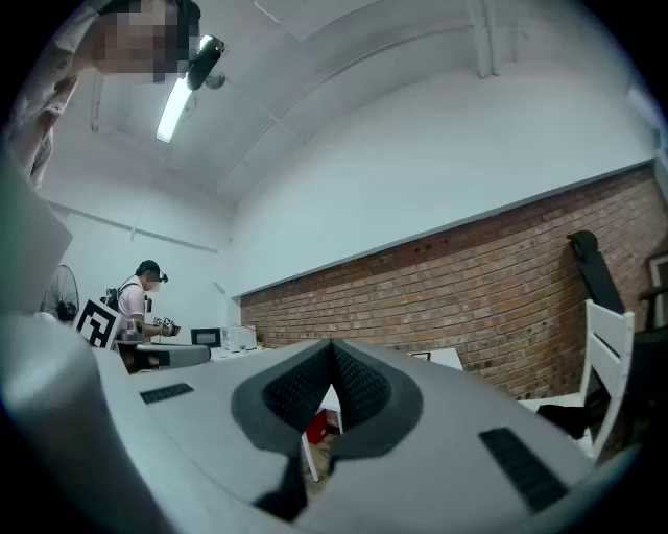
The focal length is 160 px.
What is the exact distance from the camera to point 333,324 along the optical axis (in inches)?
45.73

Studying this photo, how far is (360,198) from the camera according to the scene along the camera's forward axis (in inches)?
42.46

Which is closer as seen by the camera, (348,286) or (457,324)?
(457,324)

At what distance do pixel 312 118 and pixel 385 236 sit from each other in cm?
172.2

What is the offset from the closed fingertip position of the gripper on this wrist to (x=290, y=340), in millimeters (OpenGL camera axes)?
(-420, -668, -1268)

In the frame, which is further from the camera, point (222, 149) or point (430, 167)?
point (222, 149)

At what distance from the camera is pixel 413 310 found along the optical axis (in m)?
0.877

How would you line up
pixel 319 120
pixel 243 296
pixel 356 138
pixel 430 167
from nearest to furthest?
pixel 430 167 → pixel 356 138 → pixel 319 120 → pixel 243 296

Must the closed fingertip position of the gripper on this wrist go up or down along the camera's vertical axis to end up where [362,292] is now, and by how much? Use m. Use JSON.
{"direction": "down", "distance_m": 0.146}

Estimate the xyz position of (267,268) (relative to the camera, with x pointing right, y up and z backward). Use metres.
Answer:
(-0.702, -0.043, -1.545)

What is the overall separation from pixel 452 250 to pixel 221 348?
7.510ft

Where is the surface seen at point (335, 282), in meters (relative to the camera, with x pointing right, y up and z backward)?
(-0.003, -0.140, -1.231)

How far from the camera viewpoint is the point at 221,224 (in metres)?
2.265

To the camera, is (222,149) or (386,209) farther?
(222,149)

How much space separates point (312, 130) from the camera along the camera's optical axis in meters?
1.585

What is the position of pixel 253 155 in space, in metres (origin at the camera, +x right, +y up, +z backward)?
(-1.130, 1.484, -1.754)

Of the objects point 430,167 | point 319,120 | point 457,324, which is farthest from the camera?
point 319,120

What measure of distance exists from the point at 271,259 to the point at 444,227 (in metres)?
1.479

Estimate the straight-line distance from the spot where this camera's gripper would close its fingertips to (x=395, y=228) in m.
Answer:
0.913

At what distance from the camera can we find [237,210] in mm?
2476

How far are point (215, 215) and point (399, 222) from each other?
279.9 cm

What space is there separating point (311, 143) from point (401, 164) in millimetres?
1258

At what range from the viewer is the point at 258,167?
1.938 meters

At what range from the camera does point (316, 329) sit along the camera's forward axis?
123.7 centimetres

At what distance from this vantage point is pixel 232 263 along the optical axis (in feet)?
6.956

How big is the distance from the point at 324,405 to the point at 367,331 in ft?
2.043

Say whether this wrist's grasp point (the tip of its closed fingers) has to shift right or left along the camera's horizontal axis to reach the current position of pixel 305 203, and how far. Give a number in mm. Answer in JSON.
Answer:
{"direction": "left", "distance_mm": 279}
